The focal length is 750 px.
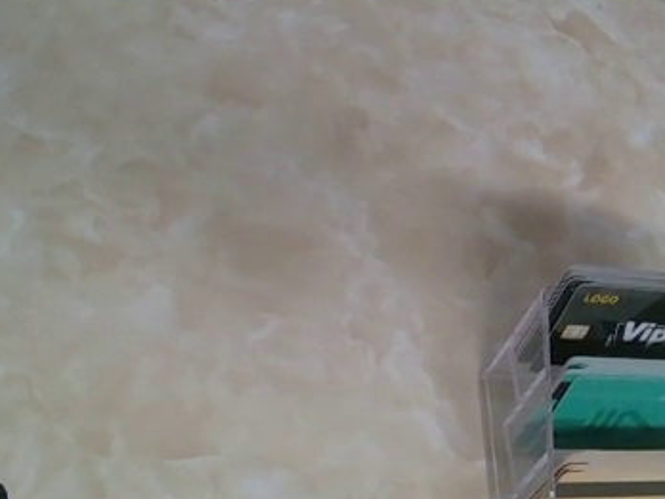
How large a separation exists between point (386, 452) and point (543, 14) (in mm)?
291

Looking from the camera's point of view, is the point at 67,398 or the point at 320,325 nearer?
the point at 67,398

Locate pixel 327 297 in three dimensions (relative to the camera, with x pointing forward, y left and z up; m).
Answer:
(0.351, 0.002, -0.022)

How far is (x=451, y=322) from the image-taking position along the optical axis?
362mm

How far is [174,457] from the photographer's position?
30.7cm

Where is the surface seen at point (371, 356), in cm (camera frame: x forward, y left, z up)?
(34.5, -1.8, -4.9)

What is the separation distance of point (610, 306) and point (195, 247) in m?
0.18

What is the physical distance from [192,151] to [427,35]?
158 mm

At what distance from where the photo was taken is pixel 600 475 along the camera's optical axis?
0.958 feet

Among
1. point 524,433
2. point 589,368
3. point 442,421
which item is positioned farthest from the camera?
point 442,421

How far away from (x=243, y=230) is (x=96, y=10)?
138mm

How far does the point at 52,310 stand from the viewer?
1.047ft

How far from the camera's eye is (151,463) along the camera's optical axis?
304mm

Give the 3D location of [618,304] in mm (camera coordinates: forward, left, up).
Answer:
(305, -118, -23)

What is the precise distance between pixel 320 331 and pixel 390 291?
4.1cm

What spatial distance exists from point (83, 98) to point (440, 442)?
23.1 cm

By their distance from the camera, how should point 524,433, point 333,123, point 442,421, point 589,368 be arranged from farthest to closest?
point 333,123
point 442,421
point 524,433
point 589,368

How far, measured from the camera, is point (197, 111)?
374 millimetres

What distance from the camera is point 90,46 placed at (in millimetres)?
373

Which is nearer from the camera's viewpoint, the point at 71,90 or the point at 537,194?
the point at 71,90

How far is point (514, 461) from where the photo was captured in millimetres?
322

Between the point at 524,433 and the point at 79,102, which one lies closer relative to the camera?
the point at 524,433

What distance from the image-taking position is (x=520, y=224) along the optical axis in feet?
1.29
